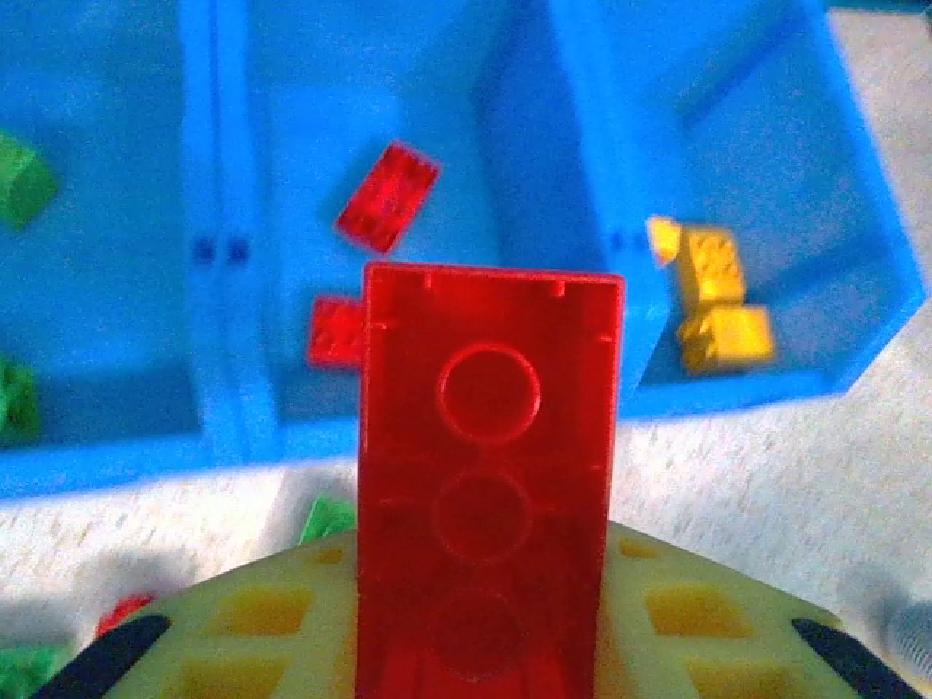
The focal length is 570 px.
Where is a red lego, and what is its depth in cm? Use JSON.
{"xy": [490, 364], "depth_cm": 6.9}
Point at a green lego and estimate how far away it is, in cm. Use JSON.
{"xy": [26, 181], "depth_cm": 25.7}
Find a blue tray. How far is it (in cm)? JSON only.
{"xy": [211, 131], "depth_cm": 19.5}
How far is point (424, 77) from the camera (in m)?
0.340
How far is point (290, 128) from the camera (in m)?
0.322
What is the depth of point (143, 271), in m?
0.281
